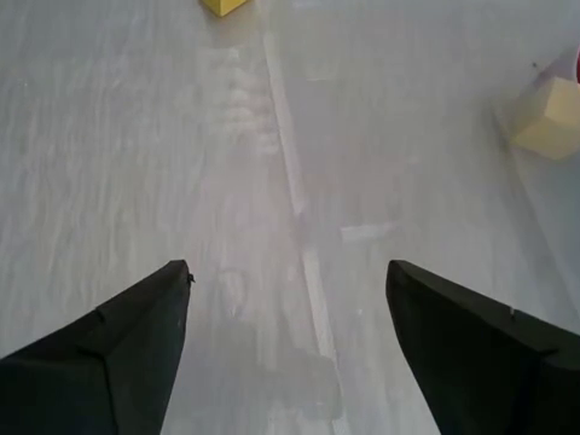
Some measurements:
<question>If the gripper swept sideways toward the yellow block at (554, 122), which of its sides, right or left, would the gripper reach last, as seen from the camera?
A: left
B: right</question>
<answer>B</answer>
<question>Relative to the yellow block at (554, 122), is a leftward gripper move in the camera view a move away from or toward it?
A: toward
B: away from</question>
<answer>B</answer>
